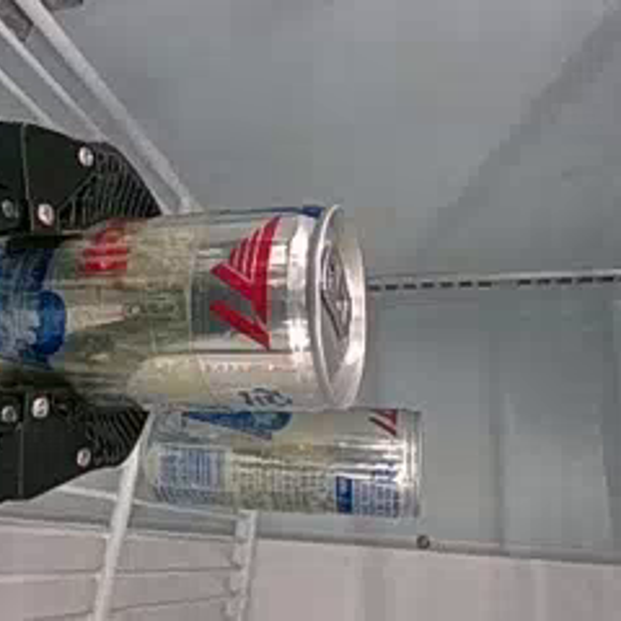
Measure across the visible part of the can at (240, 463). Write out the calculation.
Real size: about 13.1 cm
Endpoints: (143, 463), (420, 463)
Size in the image = 420 - 143 = 277 px
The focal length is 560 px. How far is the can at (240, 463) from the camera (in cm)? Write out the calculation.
Depth = focal length * real size / size in the image = 560 * 13.1 / 277 = 26.5 cm
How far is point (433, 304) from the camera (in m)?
0.458
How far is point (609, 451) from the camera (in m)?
0.394
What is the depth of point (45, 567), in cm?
44.4
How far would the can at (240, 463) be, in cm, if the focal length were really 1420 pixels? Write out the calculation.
Depth = focal length * real size / size in the image = 1420 * 13.1 / 277 = 67.2 cm
